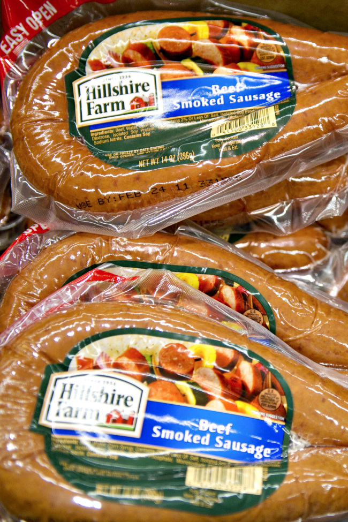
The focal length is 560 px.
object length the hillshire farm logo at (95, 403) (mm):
52
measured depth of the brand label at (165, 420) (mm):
285
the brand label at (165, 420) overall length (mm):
129
